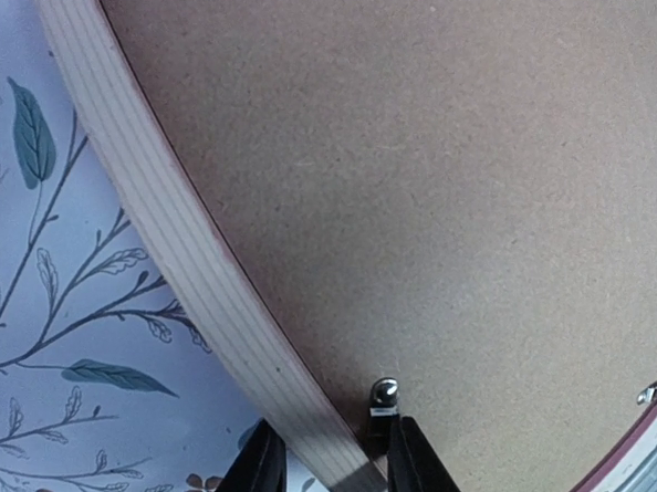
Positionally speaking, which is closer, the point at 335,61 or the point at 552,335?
the point at 335,61

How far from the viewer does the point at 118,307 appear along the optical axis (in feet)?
0.292

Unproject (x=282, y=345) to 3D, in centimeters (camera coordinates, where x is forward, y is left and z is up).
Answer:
(7.8, 1.0, -2.1)

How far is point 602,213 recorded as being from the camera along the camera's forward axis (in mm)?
104

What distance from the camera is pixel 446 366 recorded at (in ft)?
0.321

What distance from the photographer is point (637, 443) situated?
121 millimetres

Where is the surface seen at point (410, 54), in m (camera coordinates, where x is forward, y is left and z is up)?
(0.085, -0.021, 0.048)

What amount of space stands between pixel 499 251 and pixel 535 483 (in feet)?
0.332

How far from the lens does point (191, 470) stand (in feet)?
0.319

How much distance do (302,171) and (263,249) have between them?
20 millimetres

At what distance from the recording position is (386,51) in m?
0.084

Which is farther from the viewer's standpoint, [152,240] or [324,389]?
[324,389]

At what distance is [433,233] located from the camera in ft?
0.302

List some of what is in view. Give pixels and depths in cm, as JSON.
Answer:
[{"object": "rail", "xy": [174, 216], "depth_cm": 7.1}, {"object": "metal turn clip", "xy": [383, 394], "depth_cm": 9.5}]

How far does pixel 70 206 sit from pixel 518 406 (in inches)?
5.74

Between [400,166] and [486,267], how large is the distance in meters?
0.036

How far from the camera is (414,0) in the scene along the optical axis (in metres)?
0.084
